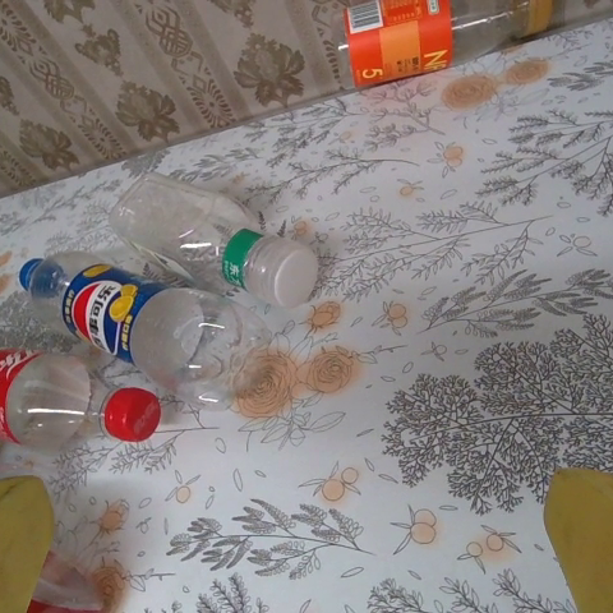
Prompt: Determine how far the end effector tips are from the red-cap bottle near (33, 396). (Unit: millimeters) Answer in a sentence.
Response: The red-cap bottle near (33, 396) is located 256 millimeters from the end effector's fingertips.

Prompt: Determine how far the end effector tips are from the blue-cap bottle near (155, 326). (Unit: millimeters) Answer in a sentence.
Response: The blue-cap bottle near (155, 326) is located 204 millimeters from the end effector's fingertips.

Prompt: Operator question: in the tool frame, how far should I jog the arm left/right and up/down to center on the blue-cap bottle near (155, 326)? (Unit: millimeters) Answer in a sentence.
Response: Move the gripper 77 millimeters to the left and 57 millimeters down.

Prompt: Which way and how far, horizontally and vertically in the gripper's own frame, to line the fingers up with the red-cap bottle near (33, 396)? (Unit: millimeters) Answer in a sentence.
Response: Move the gripper 154 millimeters to the left and 102 millimeters down.

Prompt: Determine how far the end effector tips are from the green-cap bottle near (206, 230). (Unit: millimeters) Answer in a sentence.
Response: The green-cap bottle near (206, 230) is located 245 millimeters from the end effector's fingertips.

